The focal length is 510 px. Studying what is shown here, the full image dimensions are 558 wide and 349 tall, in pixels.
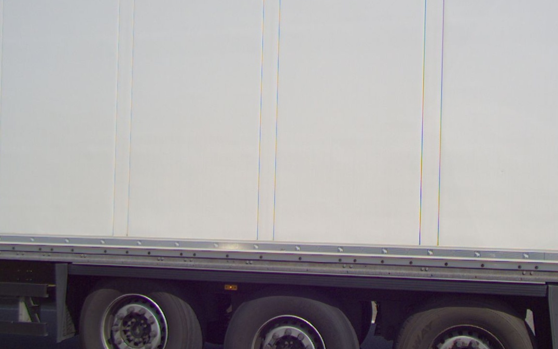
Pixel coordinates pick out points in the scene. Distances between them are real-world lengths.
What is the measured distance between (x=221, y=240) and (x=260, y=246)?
1.02 feet

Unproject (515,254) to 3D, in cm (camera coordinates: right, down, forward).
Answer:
(162, 52, 339)

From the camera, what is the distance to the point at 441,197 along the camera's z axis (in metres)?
3.89

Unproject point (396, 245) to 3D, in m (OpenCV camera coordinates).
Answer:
(0.93, 0.53, 3.94)

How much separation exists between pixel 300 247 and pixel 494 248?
137cm

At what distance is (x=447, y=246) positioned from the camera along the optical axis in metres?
3.51

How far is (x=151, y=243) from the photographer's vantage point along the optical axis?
4094 mm

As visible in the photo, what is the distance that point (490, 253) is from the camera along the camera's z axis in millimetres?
3445

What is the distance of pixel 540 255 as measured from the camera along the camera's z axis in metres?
3.35

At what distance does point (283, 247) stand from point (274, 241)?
0.28ft

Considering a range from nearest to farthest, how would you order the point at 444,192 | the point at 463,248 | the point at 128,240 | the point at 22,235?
1. the point at 463,248
2. the point at 444,192
3. the point at 128,240
4. the point at 22,235

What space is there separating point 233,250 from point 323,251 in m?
0.80

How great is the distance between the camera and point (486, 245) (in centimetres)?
380

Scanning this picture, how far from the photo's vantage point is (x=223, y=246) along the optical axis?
3.98m

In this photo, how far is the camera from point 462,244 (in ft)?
12.6

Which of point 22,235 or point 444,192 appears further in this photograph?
point 22,235

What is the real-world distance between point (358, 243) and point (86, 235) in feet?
7.26

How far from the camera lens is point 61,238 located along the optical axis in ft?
14.1

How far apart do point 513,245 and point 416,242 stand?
0.71 m

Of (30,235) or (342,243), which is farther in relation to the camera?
(30,235)

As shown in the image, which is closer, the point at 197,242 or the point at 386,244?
the point at 386,244

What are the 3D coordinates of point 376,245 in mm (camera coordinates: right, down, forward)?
(704, 494, 3627)

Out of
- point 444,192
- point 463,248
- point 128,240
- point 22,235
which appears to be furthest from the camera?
point 22,235
